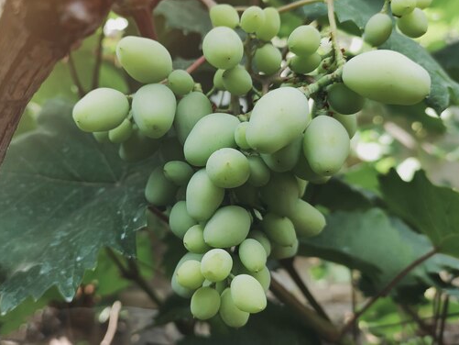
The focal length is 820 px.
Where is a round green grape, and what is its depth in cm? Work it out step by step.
Position in the image: (101, 110)
Edge pixels: (73, 119), (127, 101)
Span in pixels = √((127 - 73)² + (119 - 101)²) = 57 px
Actual span ≈ 2.0 cm
Distance = focal length · actual span / span in pixels = 820 · 2.0 / 57 = 28.8 cm
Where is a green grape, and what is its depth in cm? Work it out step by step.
Position in the image: (387, 77)
Edge pixels: (344, 68), (429, 86)
Span in pixels = √((429 - 344)² + (86 - 68)²) = 87 px
Actual span ≈ 2.7 cm
Distance = focal length · actual span / span in pixels = 820 · 2.7 / 87 = 25.4 cm
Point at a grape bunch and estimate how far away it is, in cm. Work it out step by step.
Position in the image: (241, 145)
Edge pixels: (172, 288), (422, 5)
Span in pixels = √((422 - 172)² + (288 - 5)²) = 378 px
Actual span ≈ 13.0 cm
Distance = focal length · actual span / span in pixels = 820 · 13.0 / 378 = 28.2 cm
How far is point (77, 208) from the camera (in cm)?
36.7
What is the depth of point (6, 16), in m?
0.223
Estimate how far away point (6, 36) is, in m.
0.226
